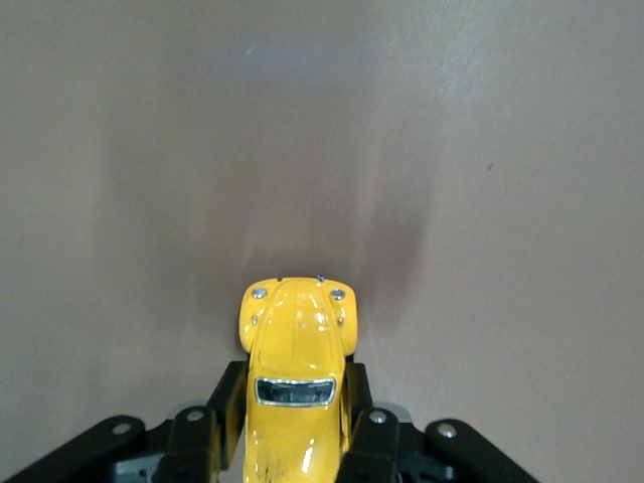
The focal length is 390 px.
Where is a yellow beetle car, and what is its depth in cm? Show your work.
Position in the image: (298, 322)
Edges: (248, 379), (342, 379)
Span in the image = 342 − 248 = 94 px
Actual span ≈ 3.3 cm
Depth = focal length × actual span / span in the image = 390 × 3.3 / 94 = 13.7 cm
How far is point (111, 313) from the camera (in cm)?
17.1
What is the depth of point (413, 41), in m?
0.16
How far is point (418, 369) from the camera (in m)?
0.17
